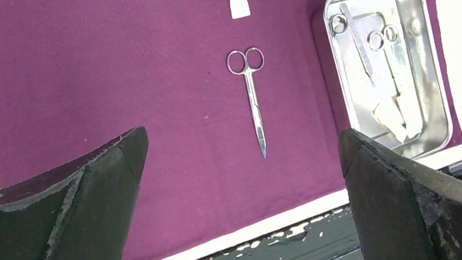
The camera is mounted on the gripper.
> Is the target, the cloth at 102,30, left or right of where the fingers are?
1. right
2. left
2
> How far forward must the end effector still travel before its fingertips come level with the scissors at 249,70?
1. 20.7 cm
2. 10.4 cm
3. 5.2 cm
1
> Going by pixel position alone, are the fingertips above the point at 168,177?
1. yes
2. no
1
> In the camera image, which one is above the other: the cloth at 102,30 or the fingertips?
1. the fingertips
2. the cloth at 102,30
2
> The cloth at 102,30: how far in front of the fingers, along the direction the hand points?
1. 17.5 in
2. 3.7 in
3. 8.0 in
3
